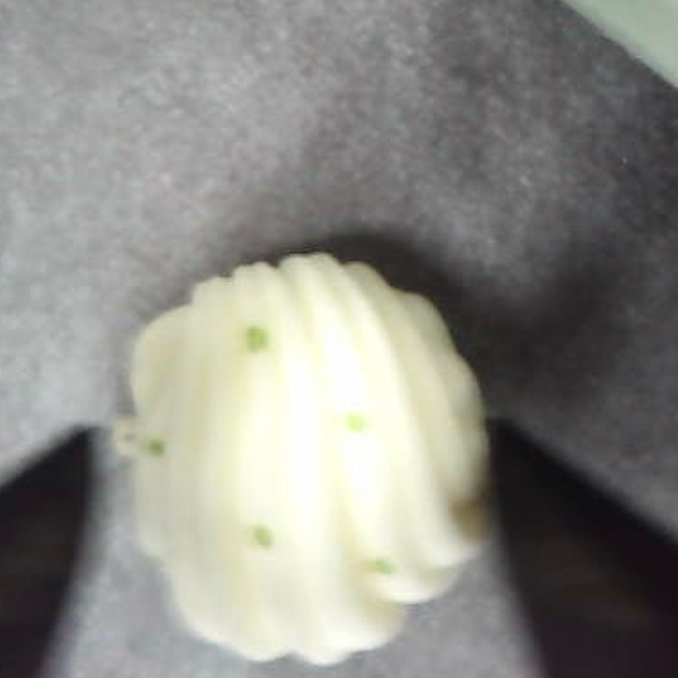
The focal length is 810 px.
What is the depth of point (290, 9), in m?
0.124
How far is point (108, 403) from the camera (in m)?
0.135
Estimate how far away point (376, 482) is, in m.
0.102
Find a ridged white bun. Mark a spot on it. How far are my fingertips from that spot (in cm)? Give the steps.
Where the fingertips would meet: pixel (296, 449), depth ≈ 12.3 cm
Ridged white bun: pixel (304, 441), depth ≈ 10.1 cm
Ahead = object depth - fingertip depth = 10.1 - 12.3 = -2.2 cm
Right of the fingertips ≈ 0.1 cm
Down from the fingertips ≈ -0.6 cm
Total distance = √(ahead² + right² + down²) = √((-2.2)² + 0.1² + (-0.6)²) = 2.3 cm
